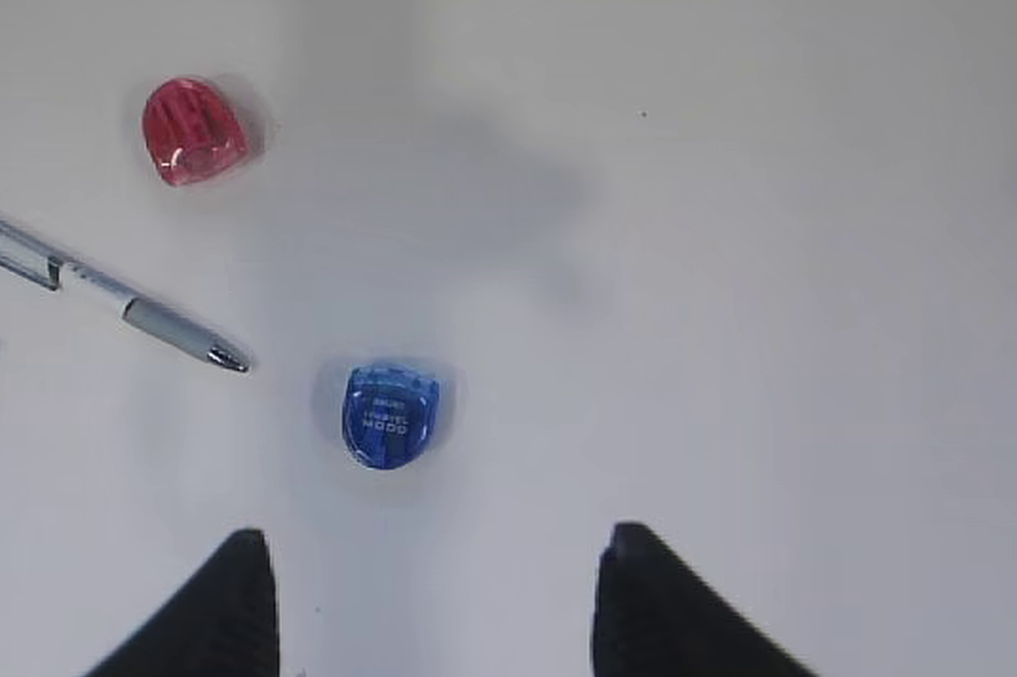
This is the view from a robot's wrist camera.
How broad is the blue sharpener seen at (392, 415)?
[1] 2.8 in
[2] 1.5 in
[2]
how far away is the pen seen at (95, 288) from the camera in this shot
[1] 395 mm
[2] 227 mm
[1]
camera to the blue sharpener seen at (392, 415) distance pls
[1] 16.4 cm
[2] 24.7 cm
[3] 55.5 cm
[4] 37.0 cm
[4]
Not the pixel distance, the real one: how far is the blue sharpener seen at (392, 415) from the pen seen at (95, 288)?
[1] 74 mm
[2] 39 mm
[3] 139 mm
[3]
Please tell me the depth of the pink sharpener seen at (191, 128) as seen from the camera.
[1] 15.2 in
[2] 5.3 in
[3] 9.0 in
[1]
